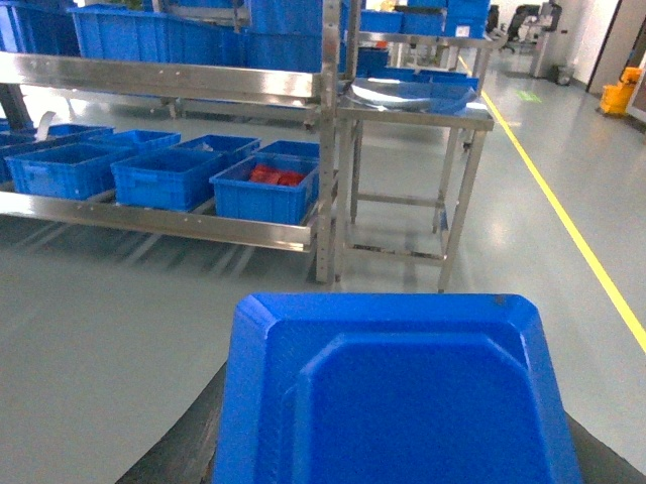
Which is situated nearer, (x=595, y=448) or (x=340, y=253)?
(x=595, y=448)

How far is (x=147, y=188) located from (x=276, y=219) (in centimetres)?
54.0

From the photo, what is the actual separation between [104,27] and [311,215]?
94.7cm

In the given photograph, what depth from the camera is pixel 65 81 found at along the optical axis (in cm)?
137.7

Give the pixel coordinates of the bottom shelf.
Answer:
(150, 217)

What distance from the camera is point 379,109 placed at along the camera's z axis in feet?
4.729

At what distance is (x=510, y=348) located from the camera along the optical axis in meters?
0.065

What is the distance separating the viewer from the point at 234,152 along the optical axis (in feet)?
6.645

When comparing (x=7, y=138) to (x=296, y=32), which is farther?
(x=7, y=138)

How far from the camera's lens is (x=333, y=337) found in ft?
0.217

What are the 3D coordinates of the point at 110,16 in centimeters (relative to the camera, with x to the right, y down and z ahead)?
(-71.4, -76.1, 129.9)

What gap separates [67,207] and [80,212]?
5.6cm

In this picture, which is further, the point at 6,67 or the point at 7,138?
the point at 7,138

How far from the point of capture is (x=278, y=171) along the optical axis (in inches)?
73.91

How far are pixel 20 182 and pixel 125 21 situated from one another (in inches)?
32.79

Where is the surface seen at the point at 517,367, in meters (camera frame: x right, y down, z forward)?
(0.028, 0.018, 0.063)

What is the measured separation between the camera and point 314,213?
167.4 centimetres

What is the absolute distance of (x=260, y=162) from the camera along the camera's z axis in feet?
6.347
